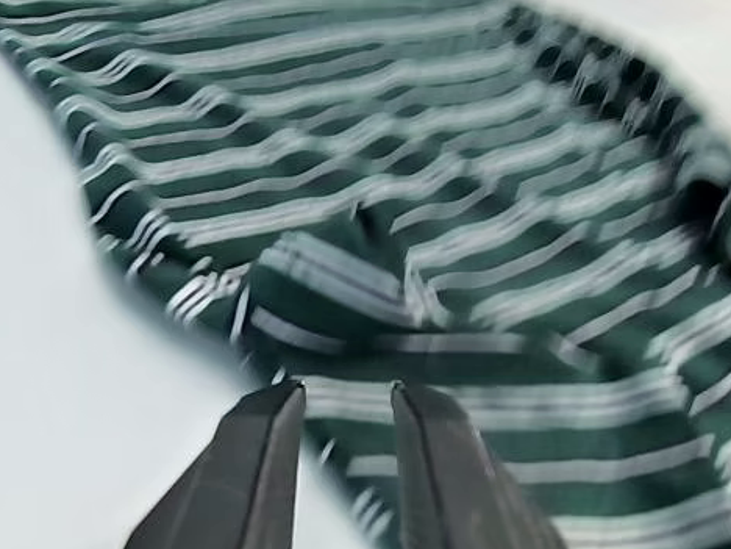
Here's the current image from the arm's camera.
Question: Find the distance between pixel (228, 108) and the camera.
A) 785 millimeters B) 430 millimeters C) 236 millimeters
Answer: C) 236 millimeters

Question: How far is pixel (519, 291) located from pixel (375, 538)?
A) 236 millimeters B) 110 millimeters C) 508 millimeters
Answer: B) 110 millimeters

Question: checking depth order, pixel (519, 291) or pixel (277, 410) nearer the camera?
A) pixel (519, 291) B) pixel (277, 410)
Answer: B) pixel (277, 410)

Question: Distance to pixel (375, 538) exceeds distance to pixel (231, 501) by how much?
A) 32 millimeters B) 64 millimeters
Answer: B) 64 millimeters

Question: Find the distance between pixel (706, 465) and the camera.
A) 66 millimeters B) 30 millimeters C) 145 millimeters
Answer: C) 145 millimeters

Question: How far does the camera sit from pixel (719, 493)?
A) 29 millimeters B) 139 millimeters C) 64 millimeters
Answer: B) 139 millimeters

